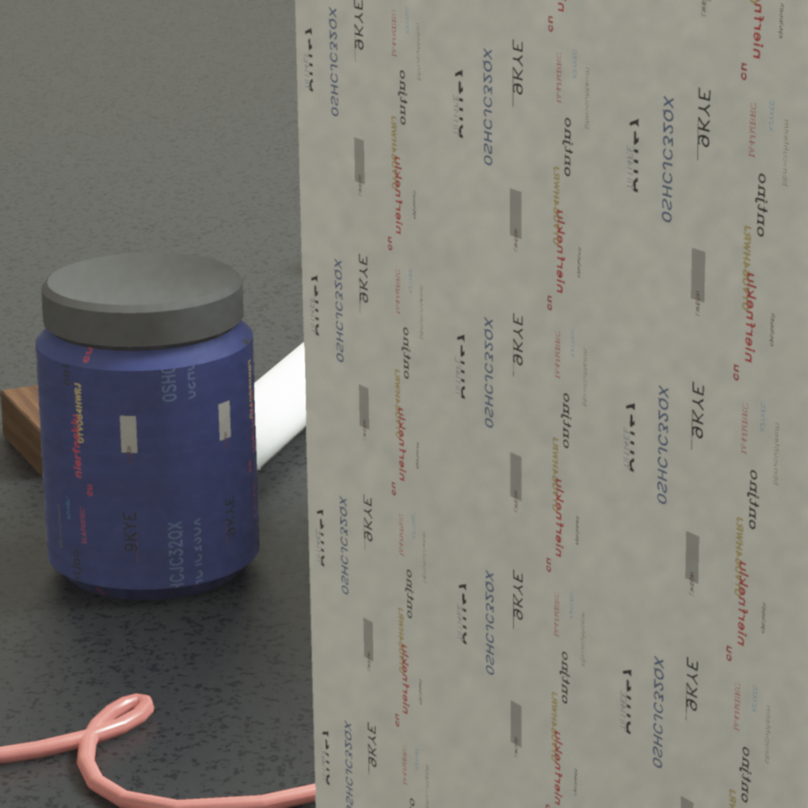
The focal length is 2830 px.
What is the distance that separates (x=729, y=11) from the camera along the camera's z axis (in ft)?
1.772

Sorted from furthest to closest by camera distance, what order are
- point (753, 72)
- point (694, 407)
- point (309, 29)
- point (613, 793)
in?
point (309, 29)
point (613, 793)
point (694, 407)
point (753, 72)

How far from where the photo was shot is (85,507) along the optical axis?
0.901 meters

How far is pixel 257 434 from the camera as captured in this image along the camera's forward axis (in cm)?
100.4

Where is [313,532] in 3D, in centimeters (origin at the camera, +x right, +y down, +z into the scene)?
(-2.3, 3.2, 70.8)

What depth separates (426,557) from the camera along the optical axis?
2.188ft

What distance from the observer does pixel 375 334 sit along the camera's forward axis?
666 millimetres

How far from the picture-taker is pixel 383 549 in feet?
2.238

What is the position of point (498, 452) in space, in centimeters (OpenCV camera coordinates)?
(2.1, 1.1, 63.3)

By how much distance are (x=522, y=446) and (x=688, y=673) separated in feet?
0.220

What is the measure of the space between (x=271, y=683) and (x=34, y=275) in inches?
18.37

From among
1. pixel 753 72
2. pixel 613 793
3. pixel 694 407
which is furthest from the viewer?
pixel 613 793

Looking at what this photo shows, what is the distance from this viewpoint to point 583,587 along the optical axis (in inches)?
24.26

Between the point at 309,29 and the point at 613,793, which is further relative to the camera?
the point at 309,29

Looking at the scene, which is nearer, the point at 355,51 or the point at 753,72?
the point at 753,72

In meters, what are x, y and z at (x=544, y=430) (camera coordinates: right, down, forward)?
(0.031, 0.006, 0.617)

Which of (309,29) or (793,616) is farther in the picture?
(309,29)

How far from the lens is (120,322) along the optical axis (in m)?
0.879

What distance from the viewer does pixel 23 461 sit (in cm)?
103.9

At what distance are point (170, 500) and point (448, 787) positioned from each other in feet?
0.791

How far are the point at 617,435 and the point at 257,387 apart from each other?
1.482 ft

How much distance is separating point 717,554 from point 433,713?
125 millimetres

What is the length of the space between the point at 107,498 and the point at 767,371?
0.384 meters
